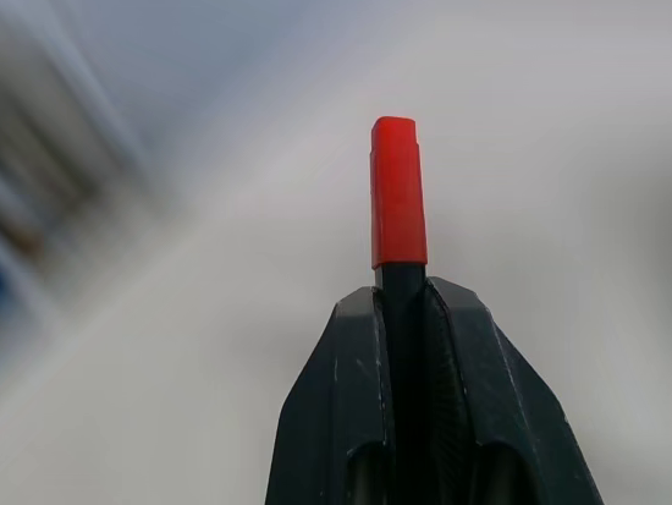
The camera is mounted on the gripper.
estimated depth of point (x=479, y=302)	7.8cm
estimated 3D distance, point (x=395, y=324) to point (x=434, y=292)	0.9cm
foreground pick, point (x=282, y=429) vs point (x=434, y=292)	point (x=282, y=429)
range point (x=556, y=423) to point (x=440, y=294)	2.9cm
range to point (x=440, y=294)	8.3cm
point (x=282, y=429) ↔ point (x=483, y=336) distance	3.1cm
range to point (x=556, y=423)	6.0cm
